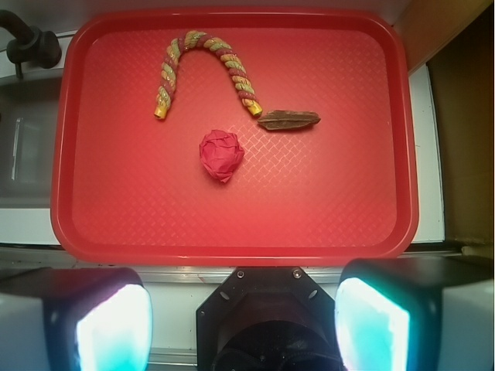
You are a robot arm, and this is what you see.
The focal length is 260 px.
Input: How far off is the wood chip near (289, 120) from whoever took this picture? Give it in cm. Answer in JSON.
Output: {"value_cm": 28.6}
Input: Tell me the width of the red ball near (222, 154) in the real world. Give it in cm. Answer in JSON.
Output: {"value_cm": 4.7}
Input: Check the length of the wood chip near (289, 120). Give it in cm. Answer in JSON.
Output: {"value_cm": 7.2}
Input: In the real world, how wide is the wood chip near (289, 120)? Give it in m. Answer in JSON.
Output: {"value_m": 0.022}
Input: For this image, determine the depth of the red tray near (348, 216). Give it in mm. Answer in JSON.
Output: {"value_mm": 290}
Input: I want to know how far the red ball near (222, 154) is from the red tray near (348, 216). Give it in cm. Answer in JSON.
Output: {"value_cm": 16.0}
